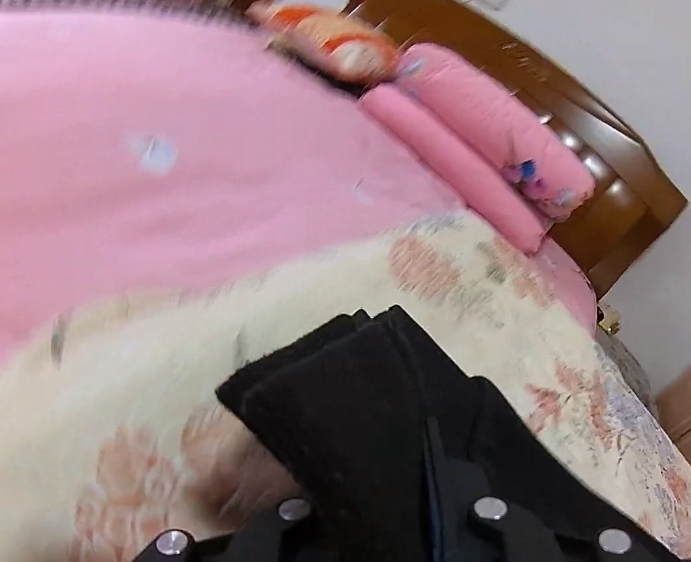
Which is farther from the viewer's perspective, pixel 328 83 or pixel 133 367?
pixel 328 83

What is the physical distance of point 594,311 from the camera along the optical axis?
109.9 centimetres

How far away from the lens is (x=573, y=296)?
3.449ft

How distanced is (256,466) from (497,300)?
0.305 metres

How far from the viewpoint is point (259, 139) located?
601mm

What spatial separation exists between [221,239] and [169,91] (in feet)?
1.243

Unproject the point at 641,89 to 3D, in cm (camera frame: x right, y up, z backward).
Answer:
(118.3, 86.6, -122.4)

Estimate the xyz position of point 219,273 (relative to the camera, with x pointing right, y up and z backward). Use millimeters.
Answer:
(-109, 8, -342)

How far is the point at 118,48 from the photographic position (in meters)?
0.627

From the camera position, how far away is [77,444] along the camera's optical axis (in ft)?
0.352

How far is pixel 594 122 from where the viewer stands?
1315mm

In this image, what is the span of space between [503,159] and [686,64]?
46.56 inches

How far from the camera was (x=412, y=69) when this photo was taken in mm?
1041

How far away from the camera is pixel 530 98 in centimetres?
140.1

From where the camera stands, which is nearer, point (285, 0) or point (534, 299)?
point (534, 299)

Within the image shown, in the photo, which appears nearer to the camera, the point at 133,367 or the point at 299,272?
the point at 133,367

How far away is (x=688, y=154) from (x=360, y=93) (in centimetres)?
135.0

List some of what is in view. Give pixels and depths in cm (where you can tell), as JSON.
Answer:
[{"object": "black pants", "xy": [358, 400]}, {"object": "cream floral blanket", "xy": [70, 426], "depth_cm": 11.0}]
